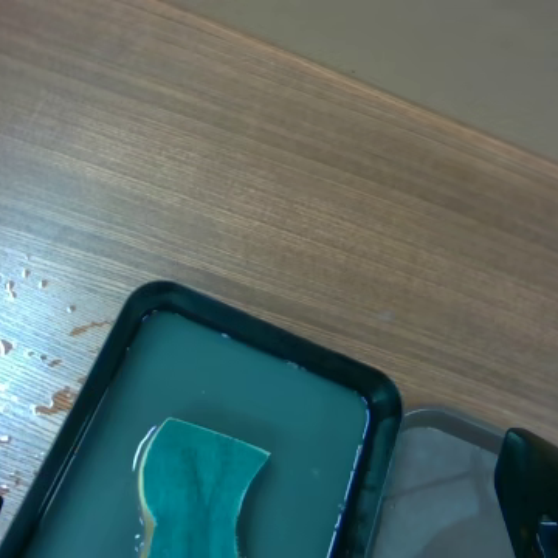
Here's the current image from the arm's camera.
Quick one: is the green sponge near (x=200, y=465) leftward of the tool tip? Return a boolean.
True
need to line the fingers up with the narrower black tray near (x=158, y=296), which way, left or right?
left
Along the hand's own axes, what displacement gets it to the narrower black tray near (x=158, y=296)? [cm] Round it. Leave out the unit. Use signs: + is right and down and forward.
[-6, 9, 23]
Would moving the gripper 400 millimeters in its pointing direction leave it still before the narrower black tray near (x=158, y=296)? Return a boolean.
False
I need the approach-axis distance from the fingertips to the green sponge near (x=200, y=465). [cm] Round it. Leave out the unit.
14
